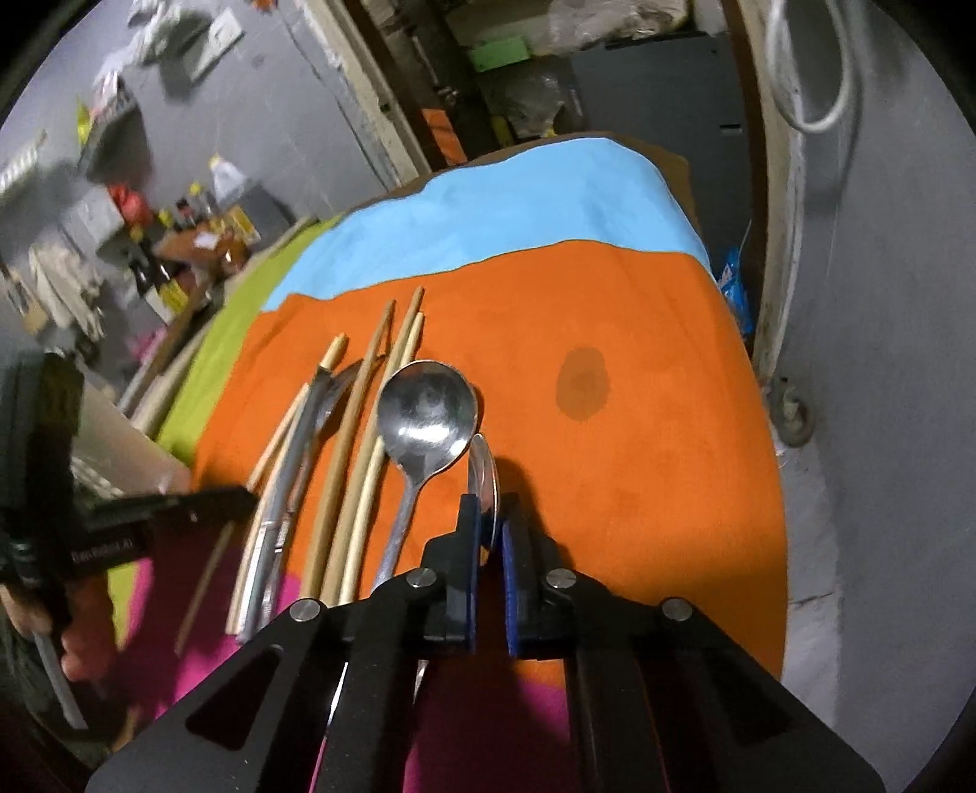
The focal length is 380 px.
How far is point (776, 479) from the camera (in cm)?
9.6
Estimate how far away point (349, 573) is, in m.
0.120
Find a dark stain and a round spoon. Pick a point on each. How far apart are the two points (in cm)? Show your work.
Dark stain: at (583, 382), depth ≈ 13.9 cm
Round spoon: at (426, 409), depth ≈ 14.6 cm
Gap in the image plane ≈ 6.1 cm
Depth gap = 14.6 - 13.9 = 0.7 cm
Straight-line distance = sqrt(gap in the image plane^2 + depth gap^2) = sqrt(6.1^2 + 0.7^2) = 6.1 cm
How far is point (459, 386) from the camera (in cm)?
14.6
